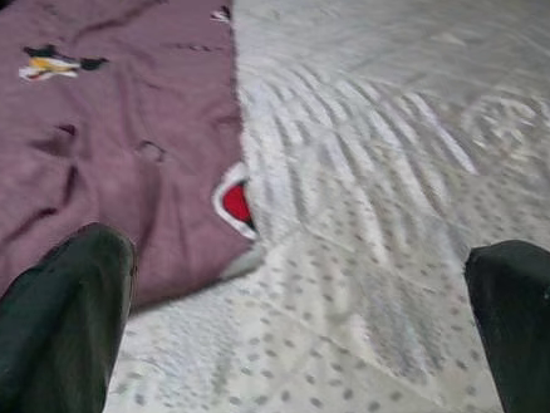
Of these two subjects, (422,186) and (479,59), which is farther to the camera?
(479,59)

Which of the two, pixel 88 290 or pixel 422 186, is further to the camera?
pixel 422 186

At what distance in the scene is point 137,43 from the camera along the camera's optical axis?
33.22 inches

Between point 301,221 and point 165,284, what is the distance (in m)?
0.161

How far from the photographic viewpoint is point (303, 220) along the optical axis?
500 mm

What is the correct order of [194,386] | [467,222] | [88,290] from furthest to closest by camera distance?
1. [467,222]
2. [194,386]
3. [88,290]

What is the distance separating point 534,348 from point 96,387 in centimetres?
6.9

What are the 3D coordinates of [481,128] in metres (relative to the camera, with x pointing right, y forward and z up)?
(0.274, 0.690, 0.102)

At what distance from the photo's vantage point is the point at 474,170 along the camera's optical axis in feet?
1.959

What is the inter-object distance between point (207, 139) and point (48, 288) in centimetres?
49.3

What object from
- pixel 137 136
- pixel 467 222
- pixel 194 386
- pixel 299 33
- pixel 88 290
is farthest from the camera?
pixel 299 33

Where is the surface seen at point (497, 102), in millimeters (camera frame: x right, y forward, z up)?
(327, 765, 152)

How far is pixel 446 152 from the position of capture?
24.86 inches

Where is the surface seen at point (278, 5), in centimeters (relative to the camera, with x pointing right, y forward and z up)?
(0.7, 116.4, 44.7)

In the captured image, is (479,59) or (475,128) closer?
(475,128)

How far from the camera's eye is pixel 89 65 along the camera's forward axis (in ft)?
2.529

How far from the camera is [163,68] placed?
76.4cm

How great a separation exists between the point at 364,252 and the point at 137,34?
621 mm

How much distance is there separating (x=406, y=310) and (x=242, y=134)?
32.6 cm

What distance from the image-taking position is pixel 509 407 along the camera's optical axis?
8.7 centimetres

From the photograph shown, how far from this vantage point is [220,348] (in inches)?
14.30

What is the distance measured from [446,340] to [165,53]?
2.062ft

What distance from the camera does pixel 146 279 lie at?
15.08 inches
